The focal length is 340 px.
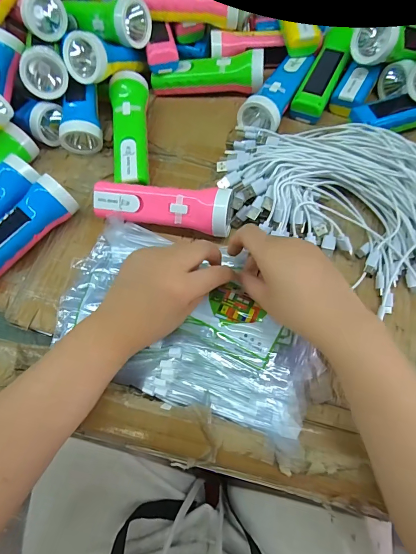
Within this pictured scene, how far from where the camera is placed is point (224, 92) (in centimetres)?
49.1

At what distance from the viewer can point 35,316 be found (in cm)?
36.2

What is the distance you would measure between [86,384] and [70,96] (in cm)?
37.1

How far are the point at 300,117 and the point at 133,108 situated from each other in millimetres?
222

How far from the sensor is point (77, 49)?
406mm

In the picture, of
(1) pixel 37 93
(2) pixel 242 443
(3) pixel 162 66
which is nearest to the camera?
(2) pixel 242 443

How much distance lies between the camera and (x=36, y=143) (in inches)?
17.84

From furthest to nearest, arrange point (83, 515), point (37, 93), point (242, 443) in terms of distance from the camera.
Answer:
point (37, 93) → point (83, 515) → point (242, 443)

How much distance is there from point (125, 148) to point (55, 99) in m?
0.123

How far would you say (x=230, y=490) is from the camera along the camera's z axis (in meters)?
0.427

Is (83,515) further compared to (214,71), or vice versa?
(214,71)

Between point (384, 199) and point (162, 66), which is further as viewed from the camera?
point (162, 66)

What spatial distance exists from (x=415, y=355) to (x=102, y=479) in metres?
0.361

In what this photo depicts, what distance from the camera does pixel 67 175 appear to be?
446mm

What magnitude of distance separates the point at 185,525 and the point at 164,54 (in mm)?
587

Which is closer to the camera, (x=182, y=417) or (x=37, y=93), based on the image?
(x=182, y=417)

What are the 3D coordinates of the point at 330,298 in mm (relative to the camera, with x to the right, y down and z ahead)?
(94, 17, 256)

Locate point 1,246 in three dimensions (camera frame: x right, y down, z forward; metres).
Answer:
(-0.225, -0.033, 0.366)

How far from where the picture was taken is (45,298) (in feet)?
1.217

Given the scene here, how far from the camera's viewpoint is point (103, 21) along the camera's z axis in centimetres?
43.8

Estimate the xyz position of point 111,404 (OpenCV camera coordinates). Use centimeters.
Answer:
(-8.7, 11.6, 30.4)

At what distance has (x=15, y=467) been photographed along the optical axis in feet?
0.812

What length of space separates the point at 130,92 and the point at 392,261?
0.382m
